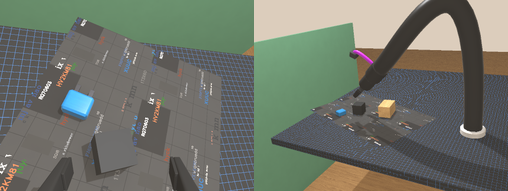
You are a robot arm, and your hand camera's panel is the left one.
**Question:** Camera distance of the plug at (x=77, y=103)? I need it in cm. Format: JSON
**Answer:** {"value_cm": 26.9}

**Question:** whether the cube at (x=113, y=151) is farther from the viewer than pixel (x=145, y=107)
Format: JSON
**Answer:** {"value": false}

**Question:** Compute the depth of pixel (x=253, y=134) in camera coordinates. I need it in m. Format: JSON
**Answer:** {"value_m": 0.358}

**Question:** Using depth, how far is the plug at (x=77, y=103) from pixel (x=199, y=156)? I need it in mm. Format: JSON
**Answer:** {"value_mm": 211}

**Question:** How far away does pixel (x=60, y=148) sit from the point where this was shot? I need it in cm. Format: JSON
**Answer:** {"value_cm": 25.7}

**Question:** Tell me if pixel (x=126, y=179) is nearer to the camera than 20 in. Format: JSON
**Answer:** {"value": true}

